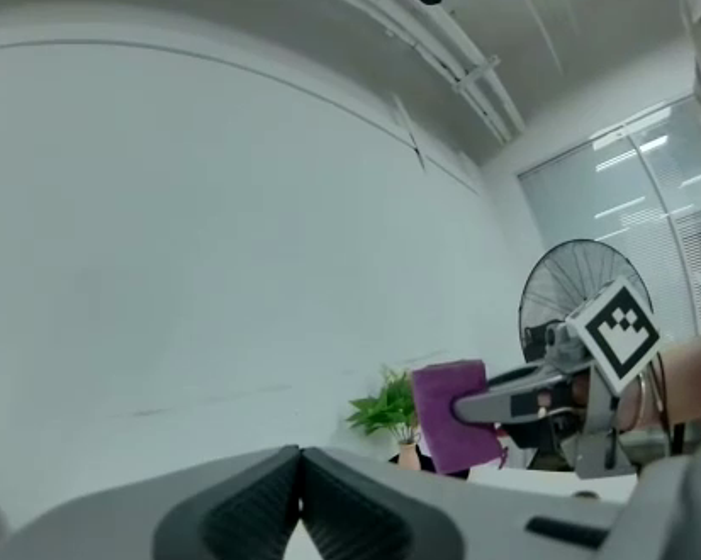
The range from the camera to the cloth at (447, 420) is 219 mm.
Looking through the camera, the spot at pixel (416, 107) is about 2018 mm away.
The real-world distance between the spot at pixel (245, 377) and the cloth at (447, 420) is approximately 390 mm.
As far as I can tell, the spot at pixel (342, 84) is 1272 mm from the camera.
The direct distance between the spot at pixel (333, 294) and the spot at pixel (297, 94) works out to 855 mm.
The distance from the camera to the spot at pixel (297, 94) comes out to 938 mm.
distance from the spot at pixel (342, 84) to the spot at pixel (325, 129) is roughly 586 mm
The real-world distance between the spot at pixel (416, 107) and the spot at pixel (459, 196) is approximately 928 mm.
